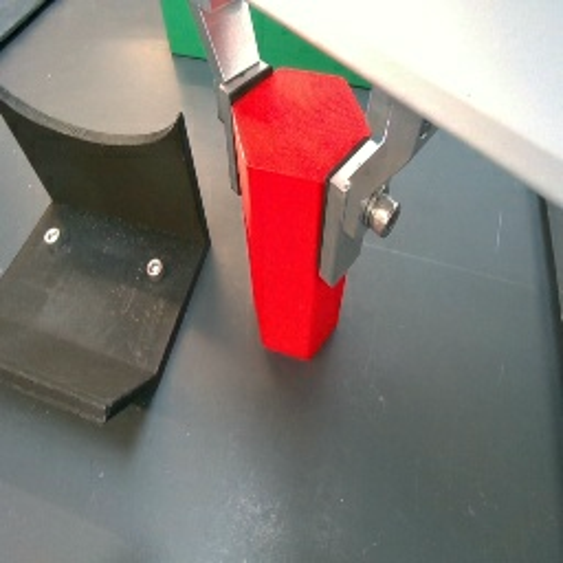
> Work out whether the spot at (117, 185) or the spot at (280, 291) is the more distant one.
the spot at (117, 185)
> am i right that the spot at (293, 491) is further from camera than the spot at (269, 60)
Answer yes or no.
no
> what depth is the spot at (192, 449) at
17.2 cm
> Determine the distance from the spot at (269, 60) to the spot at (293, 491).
26.7 cm
